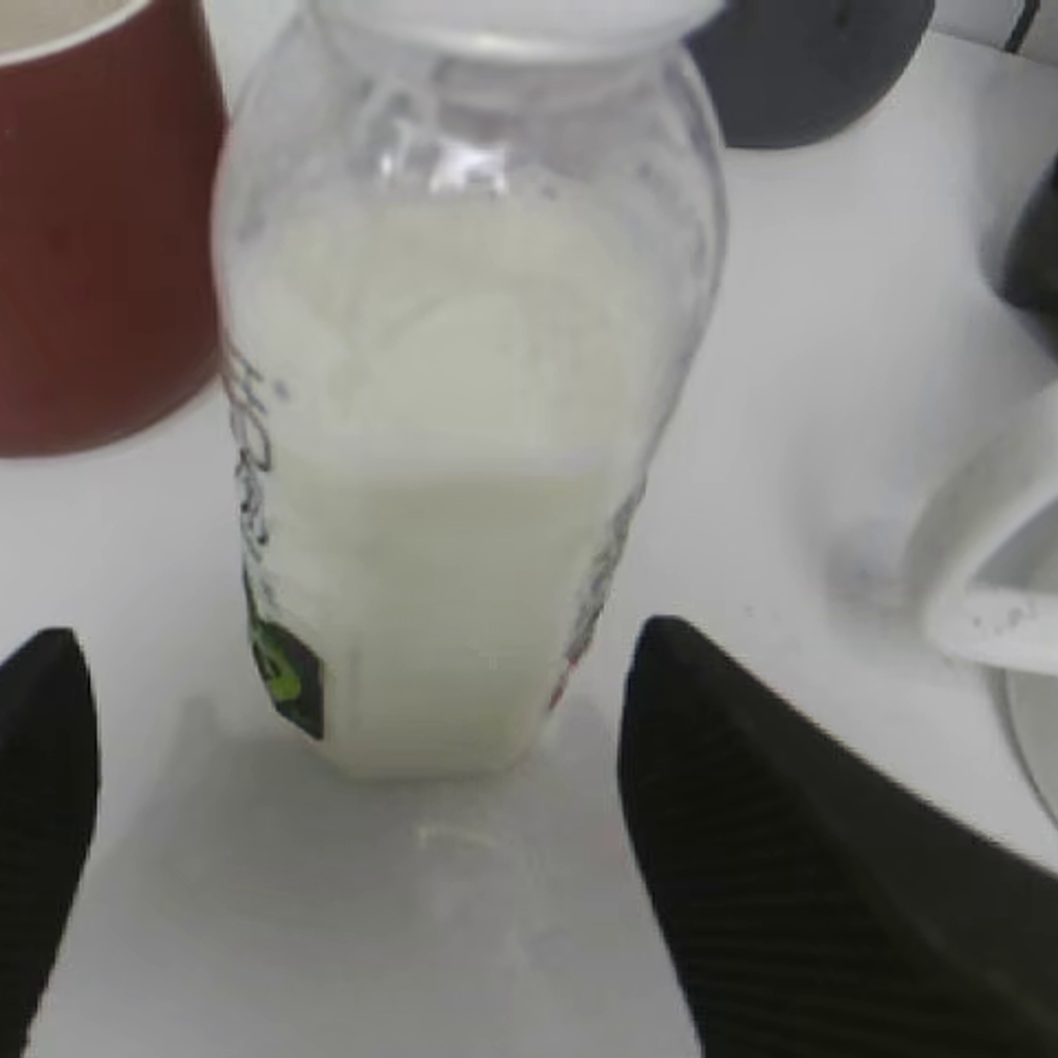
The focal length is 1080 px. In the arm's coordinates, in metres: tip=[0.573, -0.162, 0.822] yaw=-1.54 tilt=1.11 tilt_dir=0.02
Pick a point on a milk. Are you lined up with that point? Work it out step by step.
Milk: at (450, 441)
Spot straight below the gripper: (354, 885)
Offset right in the image ≈ 0.007 m
Offset up in the image ≈ 0.015 m
Image right, in the arm's axes = (cos(yaw), sin(yaw)) = (cos(-1.54), sin(-1.54)) = (0.031, -1.000)
Image up, in the arm's axes = (-sin(yaw), cos(yaw)) = (1.000, 0.031)
Move = offset right * image right + offset up * image up = 0.007 * (0.031, -1.000) + 0.015 * (1.000, 0.031) = (0.015, -0.007) m
Goal = tip + move = (0.573, -0.162) + (0.015, -0.007) = (0.588, -0.169) m
Length of the move = sqrt(0.015^2 + (-0.007)^2) = 0.017 m
Lined up (within 0.02 m)? 0.017 < 0.02, so yes
